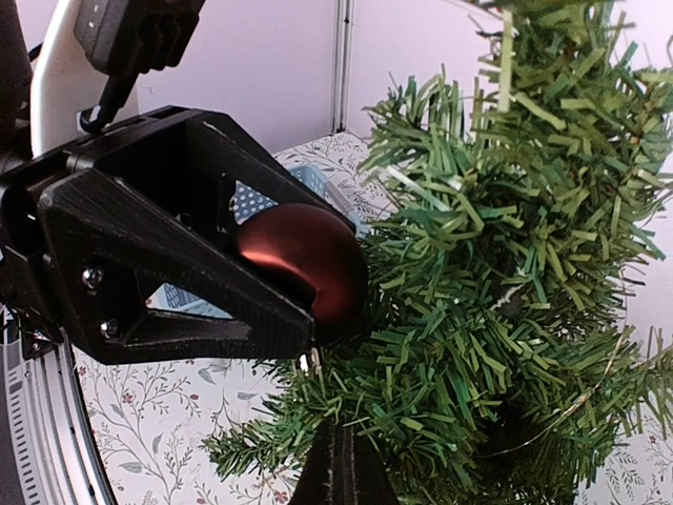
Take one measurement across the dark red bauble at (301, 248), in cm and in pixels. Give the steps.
Physical size ~ 4.2 cm
Endpoints: (267, 209), (360, 315)
Size in pixels = sqrt((360 - 267)**2 + (315 - 209)**2) = 141 px
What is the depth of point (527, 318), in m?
0.113
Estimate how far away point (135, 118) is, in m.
0.123
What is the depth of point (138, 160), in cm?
10.6
